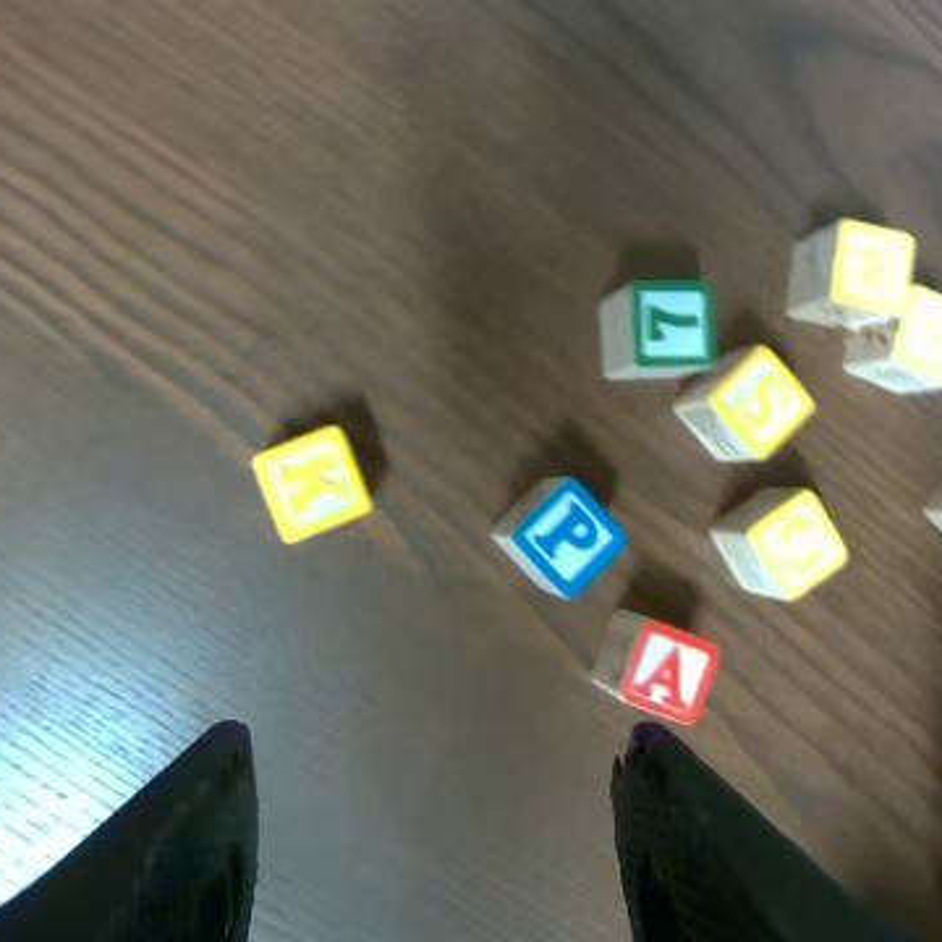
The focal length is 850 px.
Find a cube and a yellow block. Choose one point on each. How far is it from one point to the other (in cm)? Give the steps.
Cube: at (561, 537), depth ≈ 28.5 cm
Yellow block: at (310, 480), depth ≈ 27.1 cm
Difference in the image plane ≈ 8.4 cm
Depth difference = 28.5 - 27.1 = 1.4 cm
Distance = √(difference in the image plane² + depth difference²) = √(8.4² + 1.4²) = 8.5 cm
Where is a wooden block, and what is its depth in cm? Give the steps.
Pixel: (775, 537)
Opposite edges: (733, 575), (825, 514)
Size in pixels = √((825 - 733)² + (575 - 514)²) = 110 px
Physical size ≈ 3.9 cm
Depth = focal length × physical size / size in pixels = 850 × 3.9 / 110 = 30.1 cm
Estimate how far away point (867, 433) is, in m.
0.34
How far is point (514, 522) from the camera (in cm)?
29.4
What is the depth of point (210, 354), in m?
0.30
